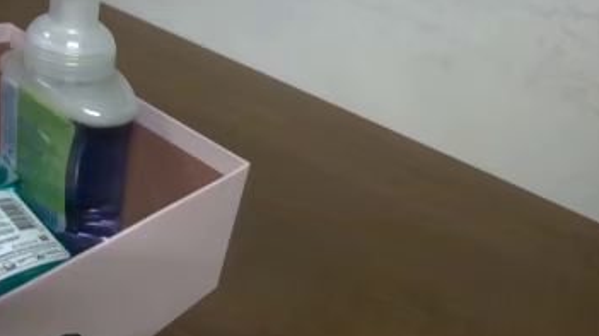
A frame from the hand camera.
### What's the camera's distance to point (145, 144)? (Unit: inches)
~13.2 inches.

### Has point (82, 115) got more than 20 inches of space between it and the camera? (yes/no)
No.

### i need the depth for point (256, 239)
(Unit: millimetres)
~400 millimetres.

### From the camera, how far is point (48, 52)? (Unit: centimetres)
~29.0 centimetres.

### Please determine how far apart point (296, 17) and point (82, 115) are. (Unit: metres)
~0.385 metres.

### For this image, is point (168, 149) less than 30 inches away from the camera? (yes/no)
Yes.

